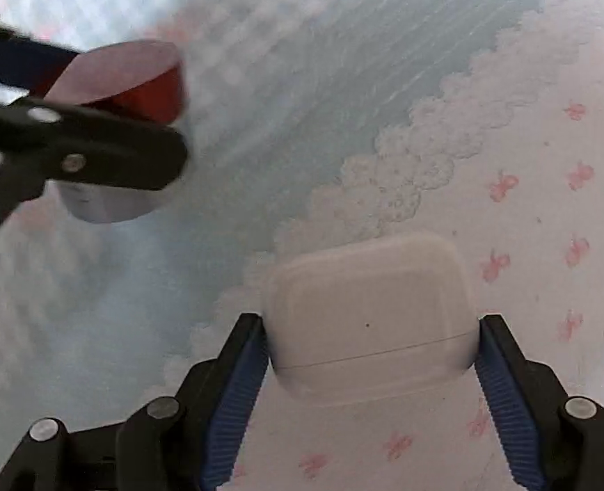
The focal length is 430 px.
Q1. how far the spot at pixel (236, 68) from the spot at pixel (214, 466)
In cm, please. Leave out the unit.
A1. 18.2

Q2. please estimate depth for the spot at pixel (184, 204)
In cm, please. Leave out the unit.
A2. 19.6

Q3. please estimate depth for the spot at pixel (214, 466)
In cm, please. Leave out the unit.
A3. 7.0

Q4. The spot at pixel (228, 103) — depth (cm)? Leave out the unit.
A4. 19.7

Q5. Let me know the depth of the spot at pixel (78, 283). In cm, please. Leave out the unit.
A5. 19.9

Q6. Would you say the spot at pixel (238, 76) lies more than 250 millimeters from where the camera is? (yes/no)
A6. no

